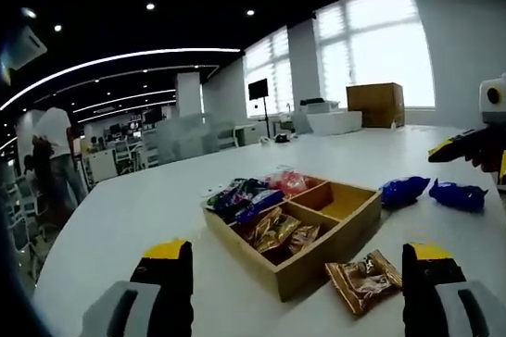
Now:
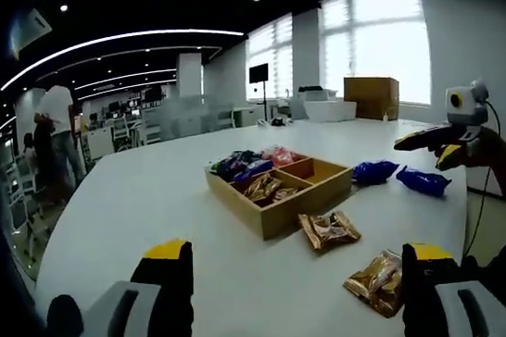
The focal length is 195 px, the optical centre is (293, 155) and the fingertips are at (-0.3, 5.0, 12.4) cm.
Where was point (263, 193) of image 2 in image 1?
[276, 237]
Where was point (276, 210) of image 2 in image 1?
[295, 265]
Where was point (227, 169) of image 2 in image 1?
[227, 205]
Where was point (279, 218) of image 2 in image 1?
[299, 272]
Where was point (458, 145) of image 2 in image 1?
out of view
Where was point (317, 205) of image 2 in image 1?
[345, 243]
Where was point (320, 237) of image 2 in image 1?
[358, 294]
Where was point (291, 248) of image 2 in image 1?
[319, 310]
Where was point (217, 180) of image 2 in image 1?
[215, 219]
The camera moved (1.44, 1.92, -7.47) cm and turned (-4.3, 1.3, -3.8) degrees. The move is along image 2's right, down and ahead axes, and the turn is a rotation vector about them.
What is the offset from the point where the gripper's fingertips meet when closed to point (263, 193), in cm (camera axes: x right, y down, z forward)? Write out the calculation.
In image 1: (276, 237)
Lens distortion: too large to triangulate
Estimated depth ≈ 28.8 cm
Right of the camera = (x − centre x) × depth ÷ focal length = (263 − 293) × 28.8 ÷ 195 = -4.4 cm
Down from the camera = (y − centre y) × depth ÷ focal length = (193 − 155) × 28.8 ÷ 195 = 5.6 cm
From the fingertips = (right, down, depth) − fingertips = (-4.4, 5.6, 28.8) − (-0.3, 5.0, 12.4) = (-4.1, 0.6, 16.4) cm
Between the fingers? no
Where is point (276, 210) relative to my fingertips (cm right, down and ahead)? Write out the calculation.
In image 1: (295, 265)
Lens distortion: too large to triangulate
Estimated depth ≈ 24.0 cm
Right of the camera = (x − centre x) × depth ÷ focal length = (276 − 293) × 24.0 ÷ 195 = -2.1 cm
Down from the camera = (y − centre y) × depth ÷ focal length = (210 − 155) × 24.0 ÷ 195 = 6.8 cm
From the fingertips = (right, down, depth) − fingertips = (-2.1, 6.8, 24.0) − (-0.3, 5.0, 12.4) = (-1.8, 1.8, 11.6) cm
Between the fingers? no
